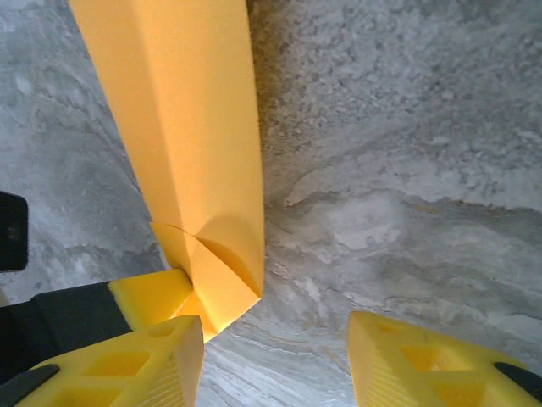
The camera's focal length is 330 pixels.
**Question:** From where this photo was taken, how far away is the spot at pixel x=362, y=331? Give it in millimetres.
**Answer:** I'd say 79mm.

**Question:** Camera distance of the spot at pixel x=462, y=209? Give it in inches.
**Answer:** Maybe 2.9in.

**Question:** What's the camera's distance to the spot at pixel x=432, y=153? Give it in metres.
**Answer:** The spot at pixel x=432, y=153 sits about 0.073m away.

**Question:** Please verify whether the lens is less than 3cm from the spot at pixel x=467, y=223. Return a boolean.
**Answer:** false

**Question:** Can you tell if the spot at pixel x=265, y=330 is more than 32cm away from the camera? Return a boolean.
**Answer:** false

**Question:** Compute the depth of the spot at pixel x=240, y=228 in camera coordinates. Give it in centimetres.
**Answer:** It's about 12.4cm away.

